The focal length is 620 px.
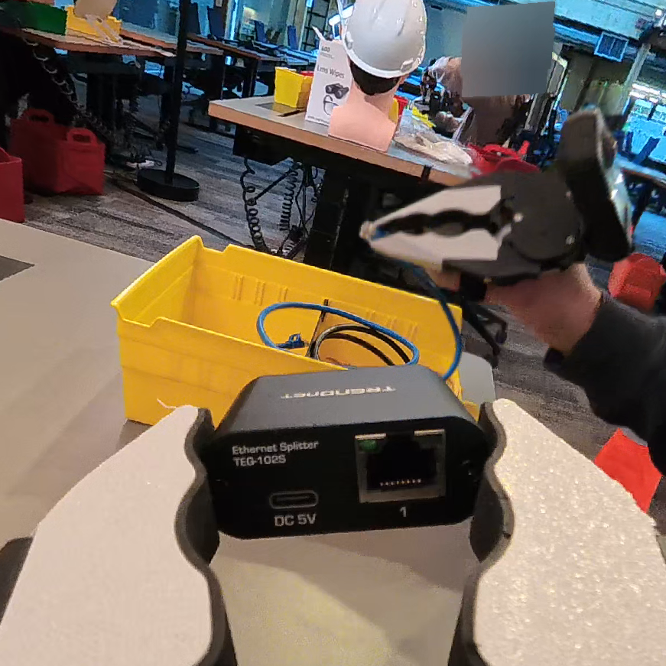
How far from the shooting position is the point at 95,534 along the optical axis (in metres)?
0.086

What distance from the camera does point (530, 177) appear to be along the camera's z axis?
0.503 metres

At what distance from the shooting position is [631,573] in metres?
0.077

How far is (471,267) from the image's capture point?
1.579 feet

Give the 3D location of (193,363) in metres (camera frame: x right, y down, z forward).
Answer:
(-0.104, 0.029, 0.470)

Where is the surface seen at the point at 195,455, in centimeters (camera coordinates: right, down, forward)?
(-2.5, 2.3, 10.9)

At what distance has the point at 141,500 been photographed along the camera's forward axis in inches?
3.69

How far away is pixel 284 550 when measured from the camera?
1.331ft

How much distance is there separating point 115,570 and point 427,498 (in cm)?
5.7

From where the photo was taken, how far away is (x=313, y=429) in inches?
4.27

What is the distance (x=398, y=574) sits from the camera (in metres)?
0.408

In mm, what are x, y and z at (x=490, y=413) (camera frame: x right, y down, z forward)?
(31, 17, 118)

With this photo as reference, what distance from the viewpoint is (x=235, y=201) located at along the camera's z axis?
4.302m
